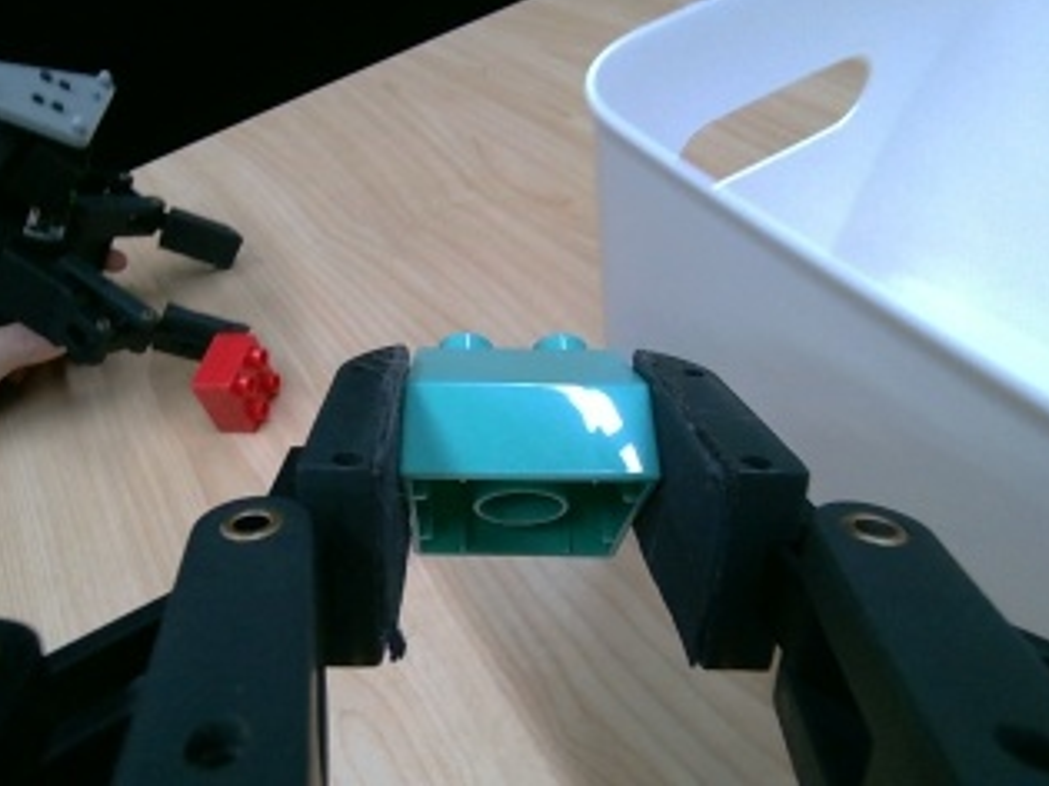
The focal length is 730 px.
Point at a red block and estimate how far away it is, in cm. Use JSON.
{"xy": [234, 378], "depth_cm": 30.2}
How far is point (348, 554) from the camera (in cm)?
7.6
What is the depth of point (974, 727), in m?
0.048
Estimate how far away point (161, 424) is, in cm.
33.4
